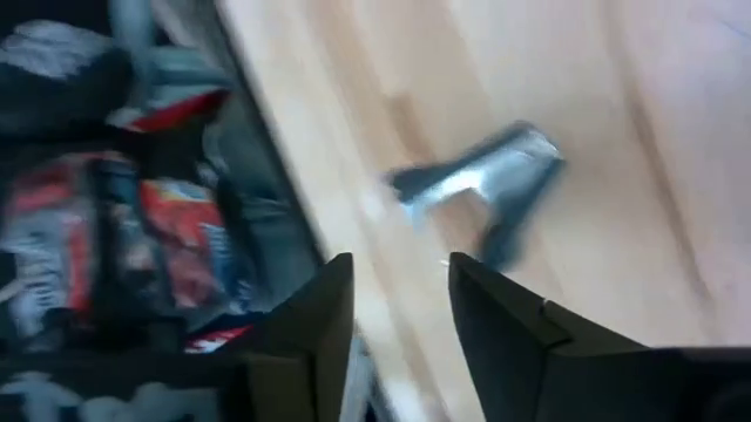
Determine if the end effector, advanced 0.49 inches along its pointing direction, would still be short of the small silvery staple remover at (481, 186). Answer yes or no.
yes
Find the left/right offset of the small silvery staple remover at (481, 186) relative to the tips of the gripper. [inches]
right 1.0 inches
